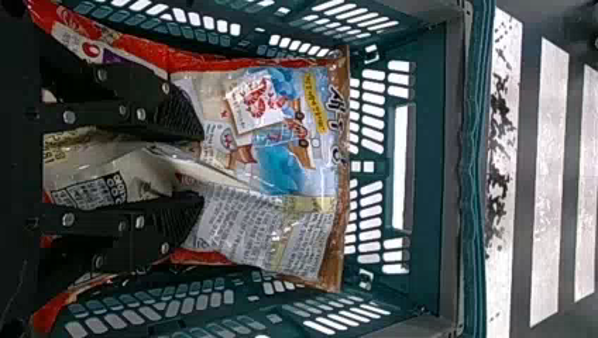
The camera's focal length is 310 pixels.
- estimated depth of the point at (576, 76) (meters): 2.724
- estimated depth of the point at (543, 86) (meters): 2.357
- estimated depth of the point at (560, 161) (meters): 2.575
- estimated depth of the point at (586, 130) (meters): 2.890
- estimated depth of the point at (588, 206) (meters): 2.972
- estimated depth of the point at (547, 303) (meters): 2.502
